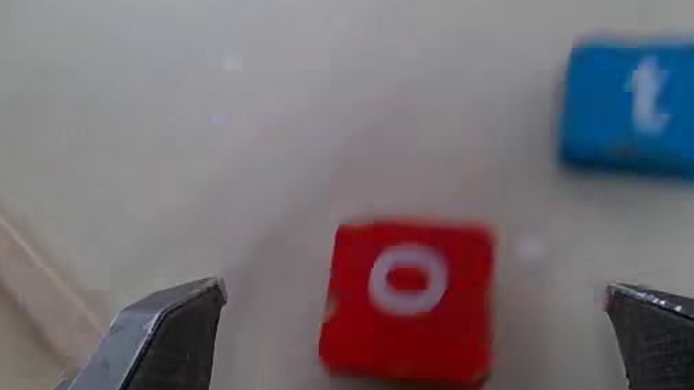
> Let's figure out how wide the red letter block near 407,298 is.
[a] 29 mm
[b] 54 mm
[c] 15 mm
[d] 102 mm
[a] 29 mm
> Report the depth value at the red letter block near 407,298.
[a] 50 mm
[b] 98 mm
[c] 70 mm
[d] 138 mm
[b] 98 mm
